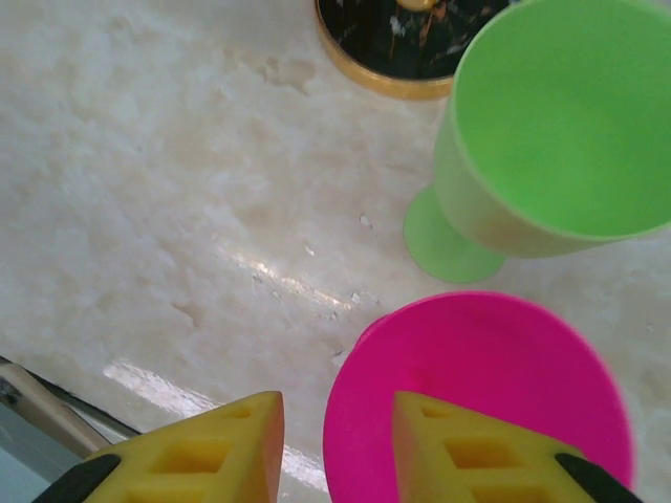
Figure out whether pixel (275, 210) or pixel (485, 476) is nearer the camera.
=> Pixel (485, 476).
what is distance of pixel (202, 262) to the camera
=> 29.2 cm.
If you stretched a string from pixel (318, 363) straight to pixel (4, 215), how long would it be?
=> 25.9 cm.
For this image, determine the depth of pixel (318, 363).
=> 27.6 cm.
